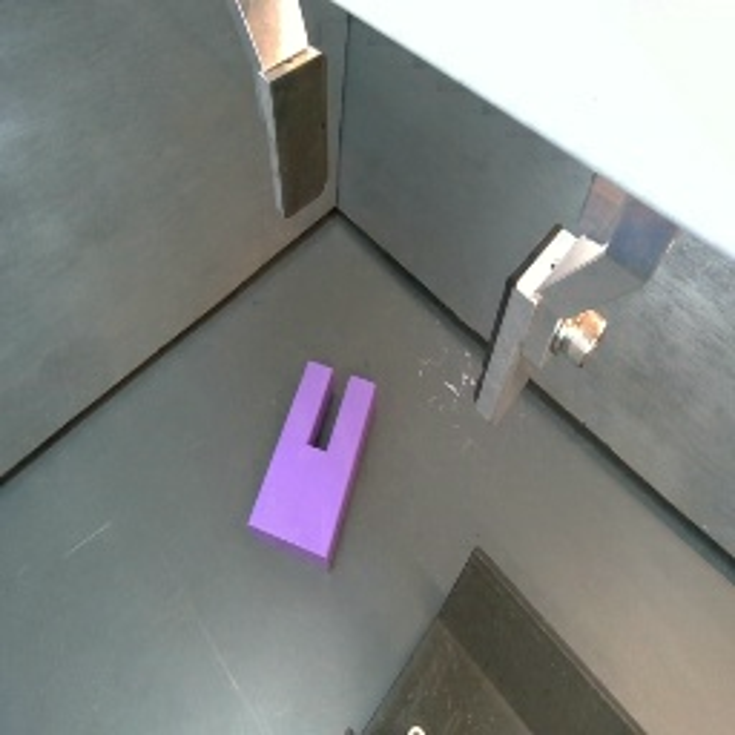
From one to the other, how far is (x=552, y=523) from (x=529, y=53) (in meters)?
0.268

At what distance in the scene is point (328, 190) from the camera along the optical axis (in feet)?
1.381

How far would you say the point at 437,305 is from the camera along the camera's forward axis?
1.248 ft

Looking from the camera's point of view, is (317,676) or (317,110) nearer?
(317,110)

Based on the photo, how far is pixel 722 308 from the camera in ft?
0.911

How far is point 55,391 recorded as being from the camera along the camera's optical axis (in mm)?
314

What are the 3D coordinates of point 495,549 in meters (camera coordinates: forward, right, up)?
(0.286, 0.087, -0.086)

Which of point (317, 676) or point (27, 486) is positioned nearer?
point (317, 676)

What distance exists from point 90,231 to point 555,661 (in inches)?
14.15

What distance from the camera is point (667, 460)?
0.954 ft

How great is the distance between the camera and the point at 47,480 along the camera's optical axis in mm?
306

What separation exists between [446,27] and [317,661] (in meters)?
0.248

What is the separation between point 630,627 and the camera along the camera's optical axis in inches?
10.39

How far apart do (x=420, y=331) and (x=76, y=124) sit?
27.6 centimetres

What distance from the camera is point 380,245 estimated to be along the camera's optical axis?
404 mm

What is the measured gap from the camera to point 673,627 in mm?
264

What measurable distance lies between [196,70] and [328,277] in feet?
0.527

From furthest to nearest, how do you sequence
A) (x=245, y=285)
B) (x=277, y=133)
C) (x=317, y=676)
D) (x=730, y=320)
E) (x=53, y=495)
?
(x=245, y=285)
(x=53, y=495)
(x=730, y=320)
(x=317, y=676)
(x=277, y=133)

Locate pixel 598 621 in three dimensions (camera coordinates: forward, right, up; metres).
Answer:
(0.266, 0.143, -0.112)

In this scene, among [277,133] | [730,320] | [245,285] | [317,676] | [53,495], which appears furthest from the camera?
[245,285]

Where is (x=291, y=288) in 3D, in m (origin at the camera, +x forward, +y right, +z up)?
(0.389, -0.058, 0.053)

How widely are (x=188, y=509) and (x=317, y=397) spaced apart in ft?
0.335

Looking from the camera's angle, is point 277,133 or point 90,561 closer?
point 277,133
